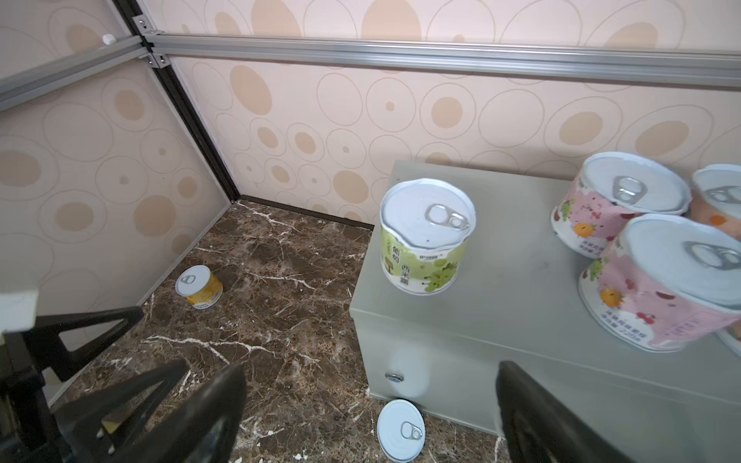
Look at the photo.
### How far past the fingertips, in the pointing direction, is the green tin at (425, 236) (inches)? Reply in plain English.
Depth-wise, along the approach, the green tin at (425, 236) lies in front of the fingers by 4.2 inches.

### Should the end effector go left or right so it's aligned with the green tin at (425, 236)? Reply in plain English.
The lateral correction needed for the green tin at (425, 236) is to the right.

